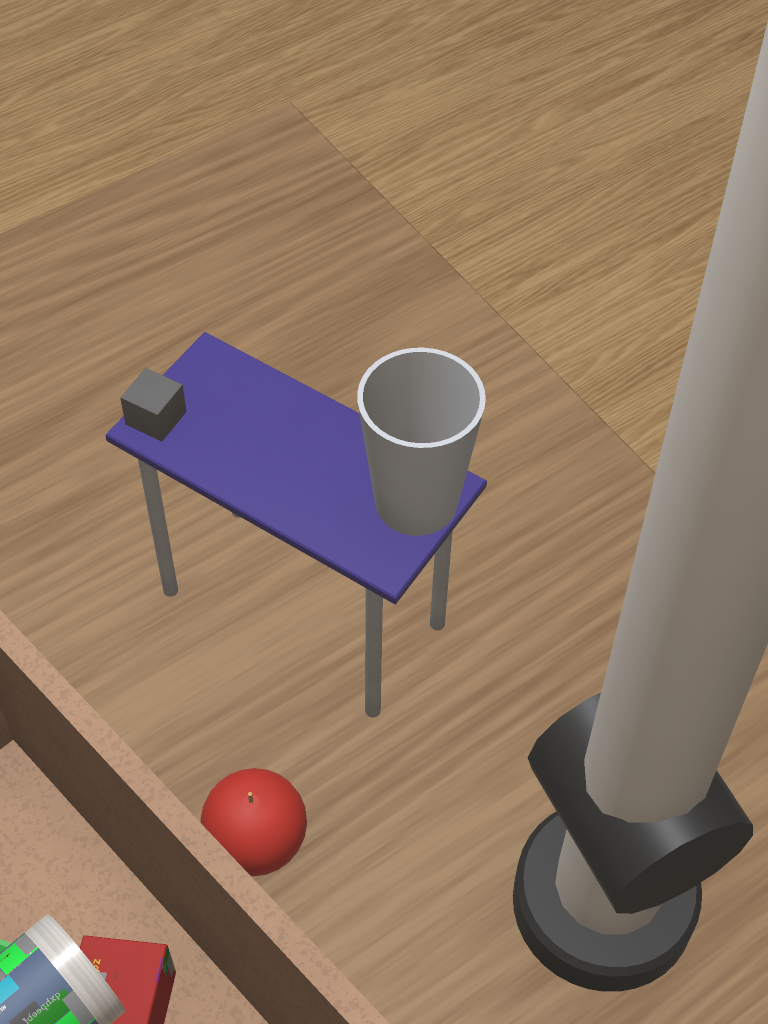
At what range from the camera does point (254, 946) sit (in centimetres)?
82.5

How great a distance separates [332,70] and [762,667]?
1.82 metres

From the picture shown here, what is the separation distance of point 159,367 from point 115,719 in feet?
0.97

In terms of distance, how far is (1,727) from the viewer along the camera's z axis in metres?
1.01

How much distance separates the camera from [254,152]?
52.89 inches

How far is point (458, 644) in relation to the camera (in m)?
1.07

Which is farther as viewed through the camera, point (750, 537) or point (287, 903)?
point (287, 903)

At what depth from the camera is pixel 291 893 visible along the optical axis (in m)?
0.97

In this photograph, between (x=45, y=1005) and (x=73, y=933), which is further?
(x=73, y=933)

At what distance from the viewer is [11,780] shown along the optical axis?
1.01 m

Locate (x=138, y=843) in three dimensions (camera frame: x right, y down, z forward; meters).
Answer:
(-0.138, 0.187, 0.905)

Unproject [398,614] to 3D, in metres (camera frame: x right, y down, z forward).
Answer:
(0.010, 0.069, 1.088)

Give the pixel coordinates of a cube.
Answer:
(153,404)

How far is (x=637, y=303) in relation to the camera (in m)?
2.36

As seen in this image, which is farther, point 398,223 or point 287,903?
point 398,223

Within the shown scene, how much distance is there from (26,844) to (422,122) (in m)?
1.82

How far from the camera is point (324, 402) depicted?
0.97 m

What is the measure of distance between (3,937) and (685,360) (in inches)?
23.60
